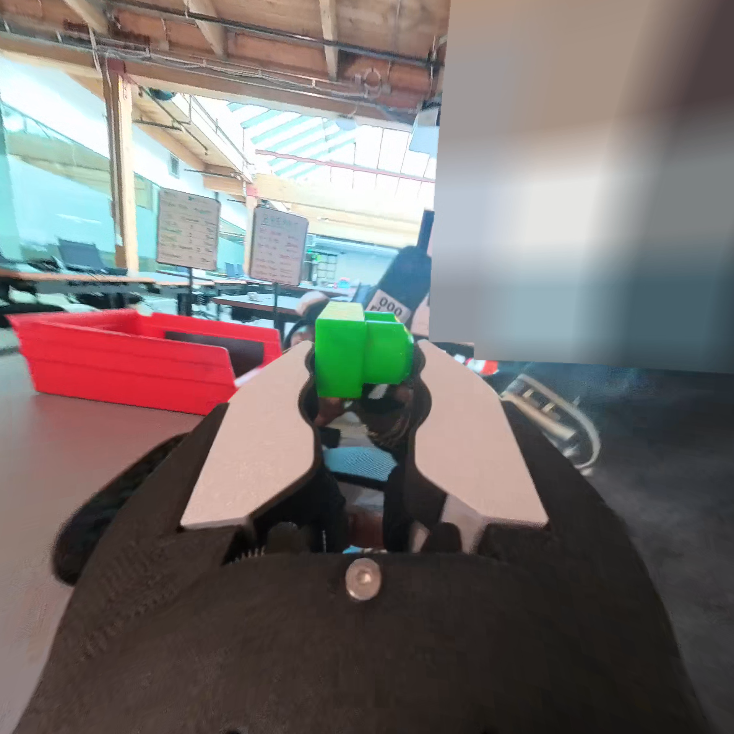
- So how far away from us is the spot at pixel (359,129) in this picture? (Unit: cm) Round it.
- approx. 459 centimetres
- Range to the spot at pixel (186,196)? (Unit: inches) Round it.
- approx. 54 inches
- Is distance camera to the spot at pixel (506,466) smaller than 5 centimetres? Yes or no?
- no
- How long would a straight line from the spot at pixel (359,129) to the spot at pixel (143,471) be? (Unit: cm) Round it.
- approx. 566 centimetres
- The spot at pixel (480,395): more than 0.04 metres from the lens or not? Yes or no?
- yes
